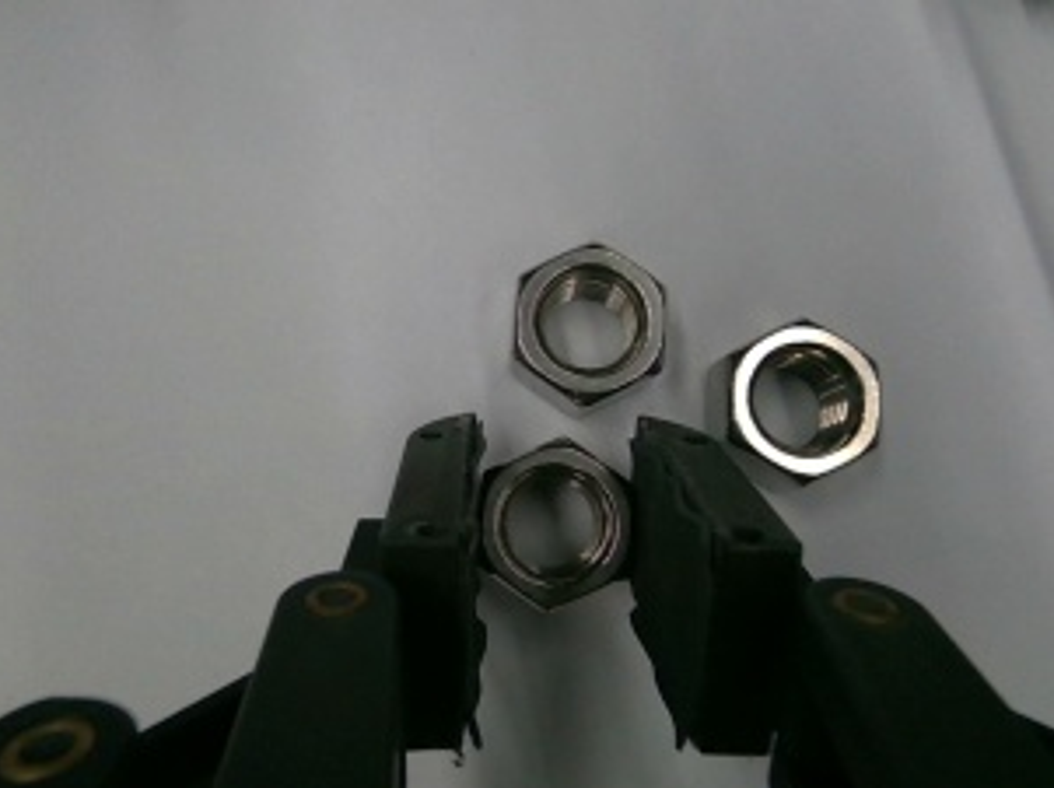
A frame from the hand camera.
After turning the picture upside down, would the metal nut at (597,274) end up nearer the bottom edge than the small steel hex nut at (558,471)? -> Yes.
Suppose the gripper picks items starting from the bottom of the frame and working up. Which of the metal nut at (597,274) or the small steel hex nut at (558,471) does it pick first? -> The small steel hex nut.
